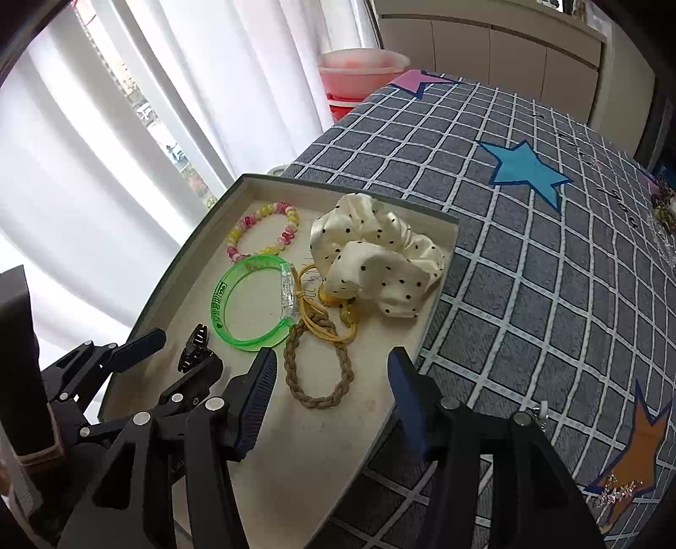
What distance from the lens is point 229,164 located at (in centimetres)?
62.2

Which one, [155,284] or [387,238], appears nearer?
[387,238]

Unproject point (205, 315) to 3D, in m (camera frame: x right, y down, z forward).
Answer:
(-0.110, 0.023, 0.208)

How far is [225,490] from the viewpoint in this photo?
0.046 m

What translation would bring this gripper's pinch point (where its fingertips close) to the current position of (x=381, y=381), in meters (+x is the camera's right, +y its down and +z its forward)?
(0.031, 0.022, 0.025)

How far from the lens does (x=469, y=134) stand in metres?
0.250

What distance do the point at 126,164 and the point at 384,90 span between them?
0.507 meters

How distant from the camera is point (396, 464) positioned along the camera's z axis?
13.0 cm

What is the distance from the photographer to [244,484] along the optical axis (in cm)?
13.7

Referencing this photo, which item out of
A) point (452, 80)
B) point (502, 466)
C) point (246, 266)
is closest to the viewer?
point (502, 466)

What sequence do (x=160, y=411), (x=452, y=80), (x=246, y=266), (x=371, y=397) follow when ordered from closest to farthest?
(x=160, y=411) → (x=371, y=397) → (x=246, y=266) → (x=452, y=80)

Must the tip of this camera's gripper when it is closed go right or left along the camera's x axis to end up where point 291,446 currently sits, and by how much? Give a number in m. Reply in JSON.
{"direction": "left", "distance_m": 0.027}

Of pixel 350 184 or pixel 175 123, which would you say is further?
pixel 175 123

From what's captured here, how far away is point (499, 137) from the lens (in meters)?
0.241

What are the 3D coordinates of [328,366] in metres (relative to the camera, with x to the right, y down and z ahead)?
(-0.001, 0.051, 0.165)

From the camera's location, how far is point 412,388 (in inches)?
3.42

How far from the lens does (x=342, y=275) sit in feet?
0.447

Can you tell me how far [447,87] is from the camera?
0.330 meters

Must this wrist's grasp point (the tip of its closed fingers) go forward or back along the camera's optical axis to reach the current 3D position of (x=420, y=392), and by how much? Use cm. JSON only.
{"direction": "back", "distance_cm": 4.6}

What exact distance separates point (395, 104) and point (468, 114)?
111 mm

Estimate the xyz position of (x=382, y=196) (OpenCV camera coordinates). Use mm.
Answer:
(38, -68, 181)

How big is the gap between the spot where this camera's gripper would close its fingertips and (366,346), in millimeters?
43

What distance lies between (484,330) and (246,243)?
212 mm

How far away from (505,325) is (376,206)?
0.399ft

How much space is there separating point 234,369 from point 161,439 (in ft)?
0.382

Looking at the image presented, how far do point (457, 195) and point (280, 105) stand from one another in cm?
73.8
